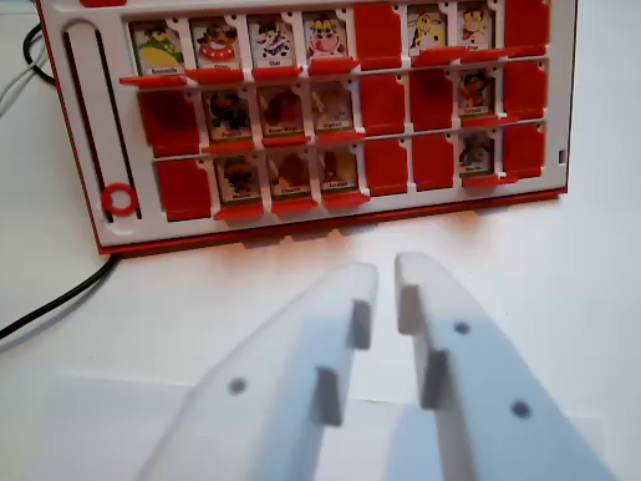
Is the spot at pixel (x=603, y=79) located more distant from the camera compared to the spot at pixel (x=245, y=202)?
1: No
2: Yes

2: Yes

The spot at pixel (x=357, y=19) from the spot at pixel (x=346, y=201), distance?
1: 106 mm
2: 55 mm

1: 106 mm

Range to the spot at pixel (x=545, y=273)?
1: 87 mm
2: 470 mm
3: 152 mm
4: 268 mm

4: 268 mm

If I'm looking through this camera, how far away is the spot at pixel (x=346, y=201)?
1: 128 mm
2: 265 mm

2: 265 mm

Tell me the distance between the camera and the spot at pixel (x=357, y=19).
1: 478 mm
2: 245 mm

2: 245 mm

For the log: distance between the spot at pixel (x=603, y=79) and the spot at pixel (x=13, y=293)?
1: 1119 mm
2: 1737 mm
3: 721 mm
4: 464 mm

4: 464 mm

